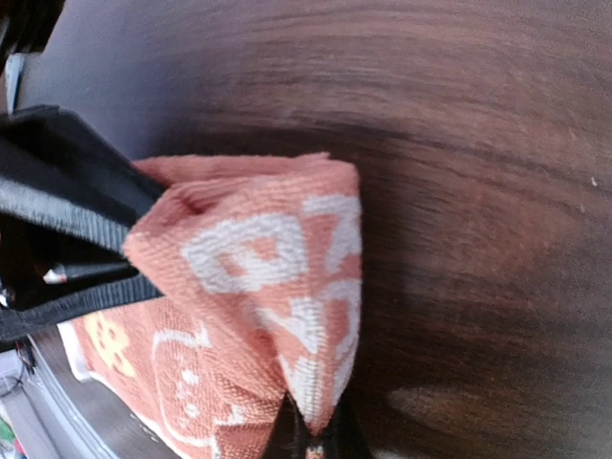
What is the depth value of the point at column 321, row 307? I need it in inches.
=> About 2.5in
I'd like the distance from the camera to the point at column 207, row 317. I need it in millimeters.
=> About 71mm
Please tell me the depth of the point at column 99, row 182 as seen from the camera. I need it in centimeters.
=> About 9.3cm
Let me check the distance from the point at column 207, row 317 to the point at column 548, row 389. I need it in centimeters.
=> About 9.1cm
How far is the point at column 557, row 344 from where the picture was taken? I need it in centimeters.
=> About 6.2cm
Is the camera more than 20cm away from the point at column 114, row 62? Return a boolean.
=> False
